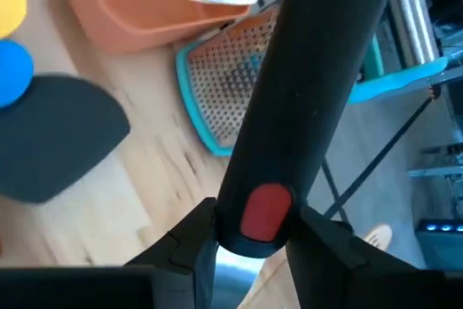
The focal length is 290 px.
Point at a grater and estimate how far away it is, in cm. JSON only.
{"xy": [218, 61], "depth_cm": 31.9}
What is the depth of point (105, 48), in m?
0.310
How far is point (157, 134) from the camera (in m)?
0.346
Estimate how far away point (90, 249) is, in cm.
28.3
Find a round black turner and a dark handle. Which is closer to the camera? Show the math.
Round black turner: pixel (33, 145), depth ≈ 24.2 cm
Dark handle: pixel (325, 27), depth ≈ 7.0 cm
Compare the depths: 7.0 < 24.2
Closer: dark handle
